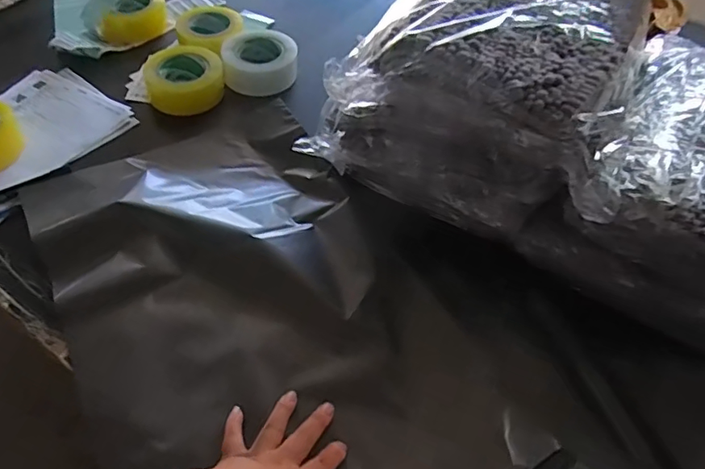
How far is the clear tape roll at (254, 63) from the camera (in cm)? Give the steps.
Edges: (221, 59), (297, 59)
Real span ≈ 12.7 cm
Span in pixels = 297 − 221 = 76 px
Focal length ≈ 520 px
Distance = focal length × real span ÷ span in pixels = 520 × 12.7 ÷ 76 = 86.9 cm
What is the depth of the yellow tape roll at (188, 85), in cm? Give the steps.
Edges: (143, 80), (224, 80)
Real span ≈ 13.0 cm
Span in pixels = 224 − 143 = 81 px
Distance = focal length × real span ÷ span in pixels = 520 × 13.0 ÷ 81 = 83.5 cm
